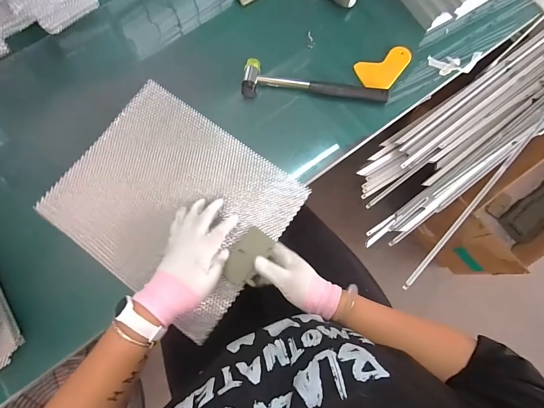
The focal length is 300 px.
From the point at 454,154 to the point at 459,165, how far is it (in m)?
0.025

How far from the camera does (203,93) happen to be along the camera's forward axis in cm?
100.4

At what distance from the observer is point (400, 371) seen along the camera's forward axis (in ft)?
0.842

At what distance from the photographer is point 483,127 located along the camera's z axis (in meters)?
0.664

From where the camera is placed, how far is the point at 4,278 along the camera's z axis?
44.6 cm

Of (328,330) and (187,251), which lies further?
(187,251)

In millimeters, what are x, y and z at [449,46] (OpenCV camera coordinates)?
(360, -318, 600)

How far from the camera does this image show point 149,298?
36.8 cm

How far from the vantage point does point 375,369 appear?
0.798ft

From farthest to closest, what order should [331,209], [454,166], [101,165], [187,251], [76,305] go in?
[331,209], [454,166], [76,305], [101,165], [187,251]

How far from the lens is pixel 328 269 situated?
49.0 centimetres

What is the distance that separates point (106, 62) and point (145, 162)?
30.8 centimetres

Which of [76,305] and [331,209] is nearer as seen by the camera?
[76,305]

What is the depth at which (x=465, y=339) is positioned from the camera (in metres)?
0.358

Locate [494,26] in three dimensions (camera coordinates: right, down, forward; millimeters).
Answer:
(448, -357, 598)

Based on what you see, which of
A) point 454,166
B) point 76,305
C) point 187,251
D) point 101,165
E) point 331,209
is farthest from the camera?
point 331,209

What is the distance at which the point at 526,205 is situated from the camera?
0.844 meters

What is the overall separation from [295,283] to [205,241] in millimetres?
135

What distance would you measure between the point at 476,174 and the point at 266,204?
492 mm

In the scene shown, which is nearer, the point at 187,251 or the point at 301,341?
the point at 301,341

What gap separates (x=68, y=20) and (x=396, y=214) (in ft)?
2.394

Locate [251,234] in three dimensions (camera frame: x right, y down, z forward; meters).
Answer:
(-0.032, 0.046, 0.450)

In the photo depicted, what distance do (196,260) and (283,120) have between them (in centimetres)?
80.4
